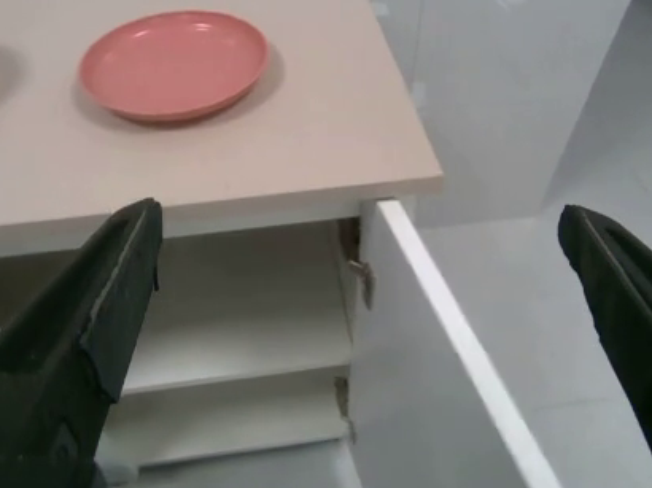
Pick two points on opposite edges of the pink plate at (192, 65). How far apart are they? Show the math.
Real size ≈ 16.2 cm
Edge pixels: (80, 65), (264, 65)
Size in pixels = 264 - 80 = 184 px
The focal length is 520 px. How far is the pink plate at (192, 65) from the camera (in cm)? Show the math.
Depth = focal length · real size / size in pixels = 520 · 16.2 / 184 = 45.8 cm
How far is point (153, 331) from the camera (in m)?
0.710
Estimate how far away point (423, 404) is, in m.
0.414
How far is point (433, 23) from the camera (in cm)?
97.9
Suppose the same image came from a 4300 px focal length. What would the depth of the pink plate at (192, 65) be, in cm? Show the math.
Depth = focal length · real size / size in pixels = 4300 · 16.2 / 184 = 378.6 cm
